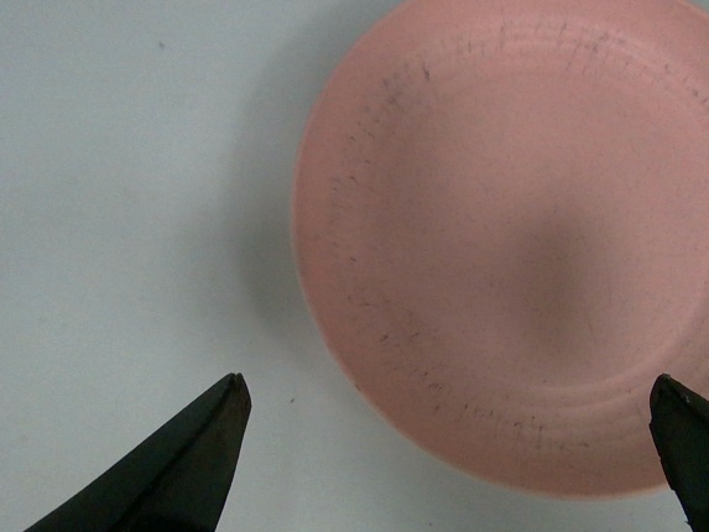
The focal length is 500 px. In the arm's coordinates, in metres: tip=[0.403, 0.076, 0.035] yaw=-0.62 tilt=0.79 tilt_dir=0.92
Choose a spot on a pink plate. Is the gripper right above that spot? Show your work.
Pink plate: pixel (541, 199)
Spot straight below the gripper: (403, 391)
Offset right in the picture ≈ 0.062 m
Offset up in the picture ≈ 0.086 m
Picture right, in the arm's axes = (cos(yaw), sin(yaw)) = (cos(-0.62), sin(-0.62)) = (0.814, -0.581)
Picture up, in the arm's axes = (-sin(yaw), cos(yaw)) = (0.581, 0.814)
Move = offset right · picture right + offset up · picture up = 0.062 · (0.814, -0.581) + 0.086 · (0.581, 0.814) = (0.100, 0.034) m
Target = tip + move = (0.403, 0.076) + (0.100, 0.034) = (0.503, 0.110) m
Length of the move = √(0.100² + 0.034²) = 0.106 m
Lined up (within 0.02 m)? 0.106 ≥ 0.02, so no
